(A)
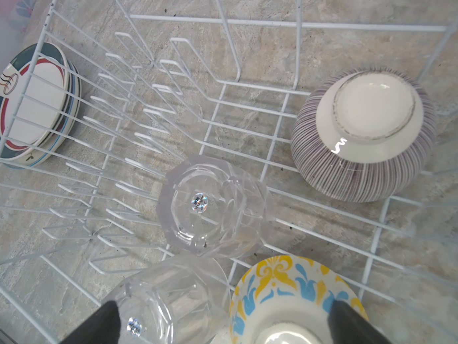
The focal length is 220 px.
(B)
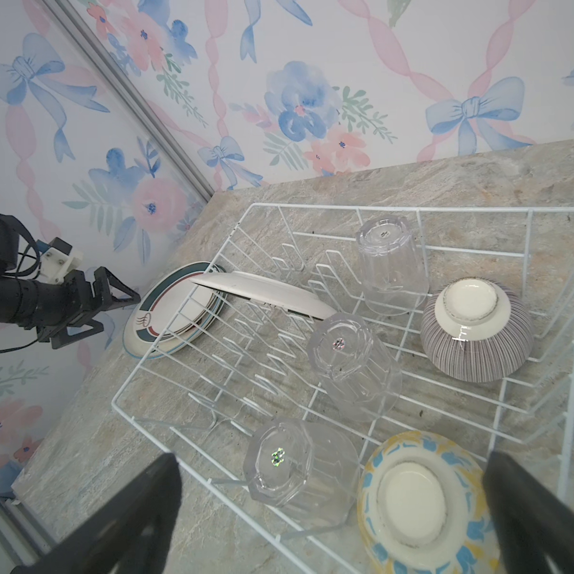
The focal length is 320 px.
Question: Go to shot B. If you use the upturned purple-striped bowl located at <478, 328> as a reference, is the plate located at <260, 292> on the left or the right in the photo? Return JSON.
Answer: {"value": "left"}

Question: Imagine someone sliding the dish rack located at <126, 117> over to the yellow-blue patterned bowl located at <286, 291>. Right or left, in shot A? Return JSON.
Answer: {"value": "right"}

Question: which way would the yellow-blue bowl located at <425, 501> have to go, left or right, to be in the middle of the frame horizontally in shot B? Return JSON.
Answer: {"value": "left"}

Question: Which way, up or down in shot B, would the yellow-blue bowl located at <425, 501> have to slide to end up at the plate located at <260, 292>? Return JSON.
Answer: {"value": "up"}

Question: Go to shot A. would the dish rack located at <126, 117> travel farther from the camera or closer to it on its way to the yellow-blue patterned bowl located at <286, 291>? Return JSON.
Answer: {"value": "closer"}

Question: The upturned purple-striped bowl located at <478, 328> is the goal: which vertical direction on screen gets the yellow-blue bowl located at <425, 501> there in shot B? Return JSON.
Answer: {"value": "up"}

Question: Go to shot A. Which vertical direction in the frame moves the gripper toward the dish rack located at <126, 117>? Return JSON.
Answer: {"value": "up"}

